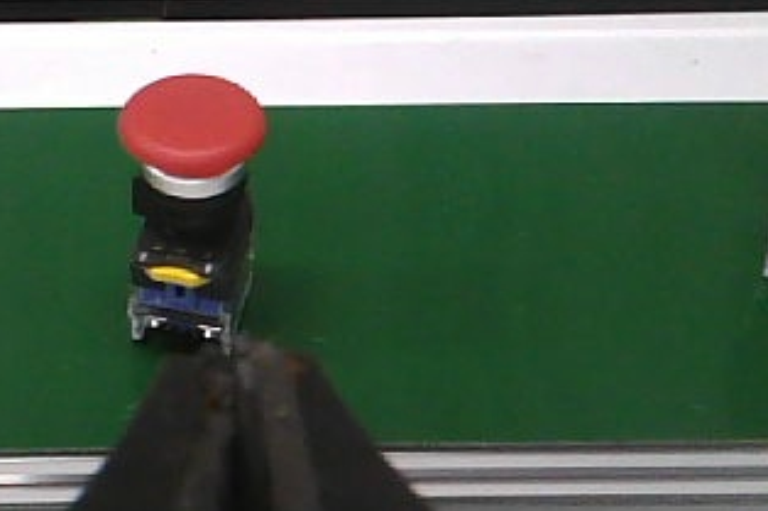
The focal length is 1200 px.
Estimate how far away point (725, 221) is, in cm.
39.0
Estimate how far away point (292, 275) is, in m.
0.368
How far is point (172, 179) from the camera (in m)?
0.313
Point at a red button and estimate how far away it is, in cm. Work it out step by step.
Position in the image: (189, 125)
Opposite edges: (118, 127), (265, 127)
Apparent size = 265 - 118 = 147 px
Physical size ≈ 3.9 cm
Depth = focal length · physical size / apparent size = 1200 · 3.9 / 147 = 31.8 cm
